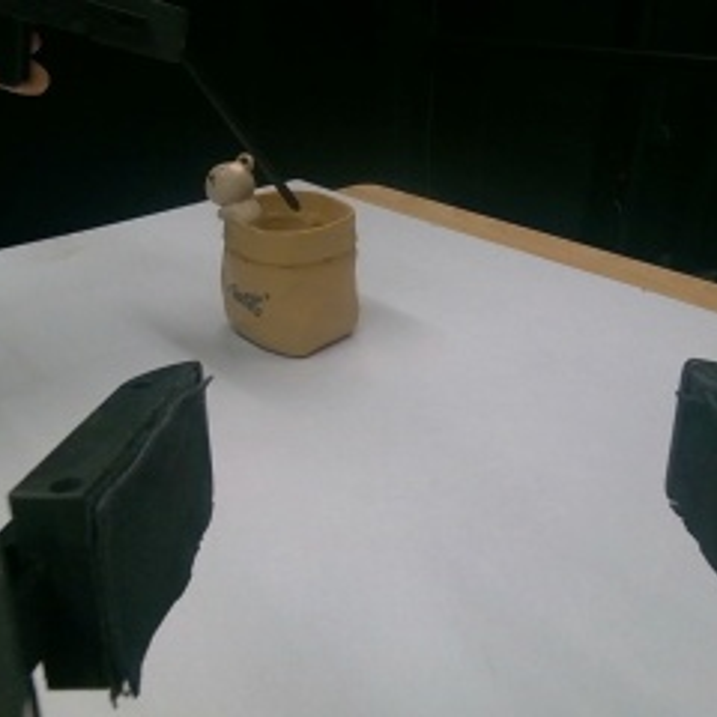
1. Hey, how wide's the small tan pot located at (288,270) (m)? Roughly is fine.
0.08
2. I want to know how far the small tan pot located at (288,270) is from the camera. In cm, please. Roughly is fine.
35
